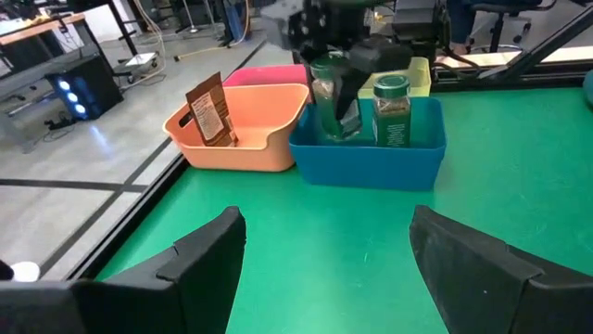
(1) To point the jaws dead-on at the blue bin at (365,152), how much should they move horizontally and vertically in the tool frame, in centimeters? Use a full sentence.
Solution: To center the blue bin at (365,152) on the tool axis, the gripper moves 6.8 cm right and 4.7 cm down.
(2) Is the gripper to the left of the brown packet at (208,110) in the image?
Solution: no
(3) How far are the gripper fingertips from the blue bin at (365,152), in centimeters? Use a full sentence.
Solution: Right now, the blue bin at (365,152) is 26.0 cm from the gripper tips.
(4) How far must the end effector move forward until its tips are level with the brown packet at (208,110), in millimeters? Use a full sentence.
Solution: Counting only the direction the gripper points, the brown packet at (208,110) is ahead of the jaw tips by 360 mm.
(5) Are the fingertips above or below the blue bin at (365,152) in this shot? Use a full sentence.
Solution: In the shot, the fingertips are below the blue bin at (365,152).
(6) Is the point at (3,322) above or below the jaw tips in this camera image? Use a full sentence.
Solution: The point at (3,322) appears below the jaw tips in the camera image.
